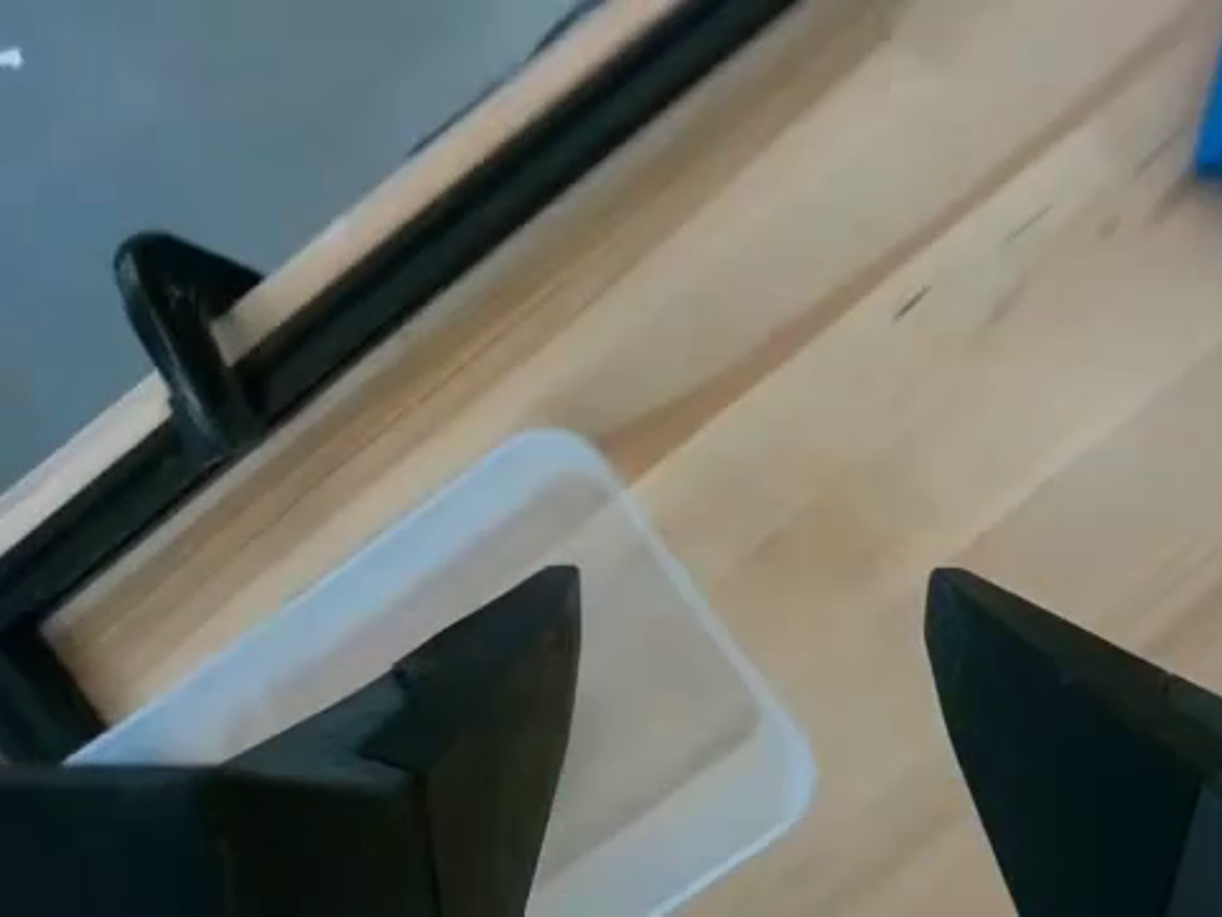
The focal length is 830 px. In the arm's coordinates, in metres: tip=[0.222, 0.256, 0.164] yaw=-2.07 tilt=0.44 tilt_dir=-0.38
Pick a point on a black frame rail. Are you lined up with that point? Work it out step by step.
Black frame rail: at (459, 243)
Spot straight below the gripper: (753, 565)
Error right in the image ≈ -0.098 m
Error up in the image ≈ 0.108 m
Image right, in the arm's axes = (cos(yaw), sin(yaw)) = (cos(-2.07), sin(-2.07)) = (-0.479, -0.878)
Image up, in the arm's axes = (-sin(yaw), cos(yaw)) = (0.878, -0.479)
Move = error right * image right + error up * image up = -0.098 * (-0.479, -0.878) + 0.108 * (0.878, -0.479) = (0.142, 0.034) m
Target = tip + move = (0.222, 0.256) + (0.142, 0.034) = (0.364, 0.290) m
Distance to move = sqrt(0.142^2 + 0.034^2) = 0.146 m
Lined up (within 0.02 m)? 0.146 >= 0.02, so no
